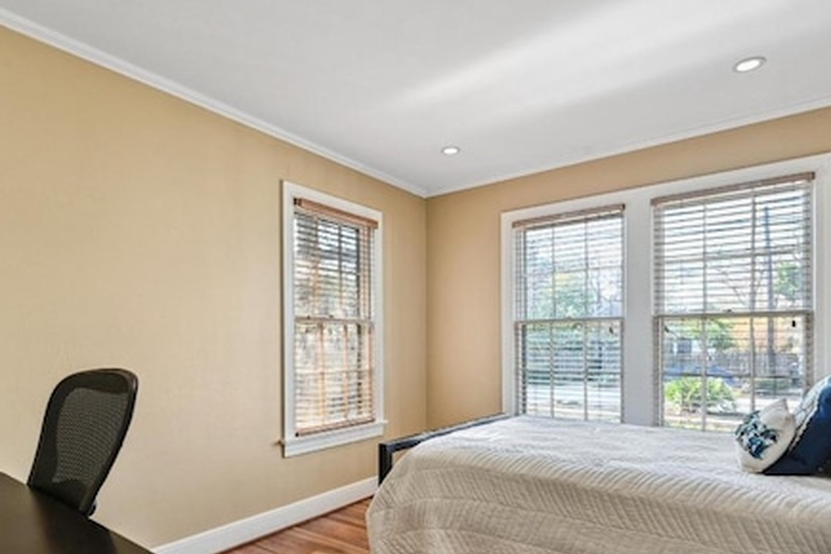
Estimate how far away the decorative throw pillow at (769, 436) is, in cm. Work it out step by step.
Edge pixels: (765, 405), (765, 471)
Actual span ≈ 25.6 cm
Span in the image = 471 − 405 = 66 px
Focal length ≈ 520 px
Distance from the camera = focal length × actual span / span in the image = 520 × 25.6 / 66 = 201.7 cm
